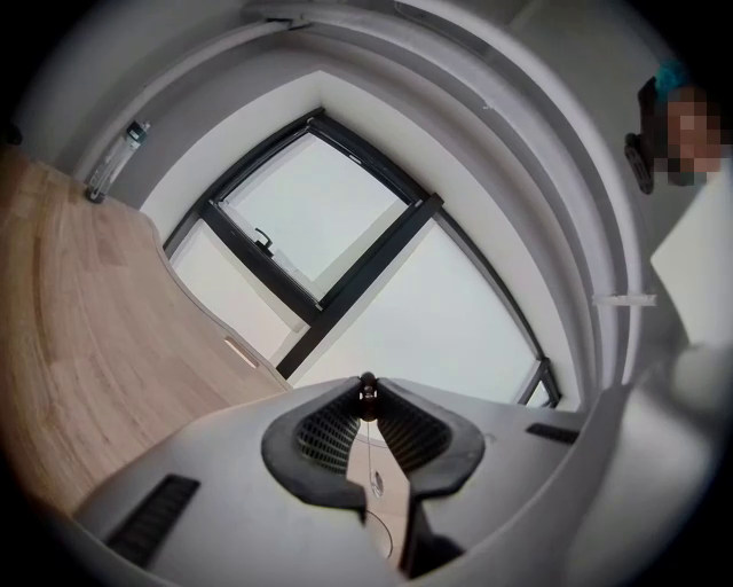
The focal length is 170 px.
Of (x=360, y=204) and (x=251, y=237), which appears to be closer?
(x=251, y=237)

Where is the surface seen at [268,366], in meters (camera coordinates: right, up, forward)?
(-0.279, -0.209, 0.434)

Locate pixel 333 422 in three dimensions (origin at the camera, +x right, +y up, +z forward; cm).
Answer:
(-1.4, -5.8, 6.6)

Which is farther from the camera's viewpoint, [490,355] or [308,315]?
[490,355]

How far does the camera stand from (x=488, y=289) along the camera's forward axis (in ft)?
3.32

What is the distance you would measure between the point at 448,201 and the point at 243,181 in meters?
1.14

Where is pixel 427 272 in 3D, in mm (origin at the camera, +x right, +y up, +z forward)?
(347, 118, 938)

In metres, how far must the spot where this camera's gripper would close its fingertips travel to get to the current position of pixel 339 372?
0.83

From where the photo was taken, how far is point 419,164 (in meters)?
0.76

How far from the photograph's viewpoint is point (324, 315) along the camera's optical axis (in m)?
0.74

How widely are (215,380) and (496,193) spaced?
1.17m

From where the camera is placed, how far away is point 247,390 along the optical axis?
0.30 m

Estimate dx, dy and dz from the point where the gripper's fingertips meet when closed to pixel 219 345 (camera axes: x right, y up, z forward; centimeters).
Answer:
(-36.4, -7.4, 22.6)

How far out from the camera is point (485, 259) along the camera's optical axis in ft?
3.11

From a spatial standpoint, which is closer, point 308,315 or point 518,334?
point 308,315

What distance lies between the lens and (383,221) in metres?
0.89

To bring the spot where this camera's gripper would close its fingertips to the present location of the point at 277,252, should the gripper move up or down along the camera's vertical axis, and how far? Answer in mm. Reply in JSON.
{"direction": "up", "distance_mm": 257}

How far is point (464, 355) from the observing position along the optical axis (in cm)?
96.7

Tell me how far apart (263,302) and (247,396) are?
569 mm

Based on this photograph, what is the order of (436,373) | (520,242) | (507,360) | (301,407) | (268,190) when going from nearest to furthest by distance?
(301,407), (520,242), (268,190), (436,373), (507,360)

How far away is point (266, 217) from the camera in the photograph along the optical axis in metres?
0.79

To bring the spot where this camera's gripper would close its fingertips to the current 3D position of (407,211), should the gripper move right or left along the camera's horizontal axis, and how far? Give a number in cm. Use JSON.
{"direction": "right", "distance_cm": 20.5}

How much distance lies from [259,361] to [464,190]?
1079mm

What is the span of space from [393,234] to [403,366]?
2.286ft

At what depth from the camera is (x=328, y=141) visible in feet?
2.63

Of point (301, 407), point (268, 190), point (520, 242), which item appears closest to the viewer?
point (301, 407)

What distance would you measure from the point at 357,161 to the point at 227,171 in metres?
0.71
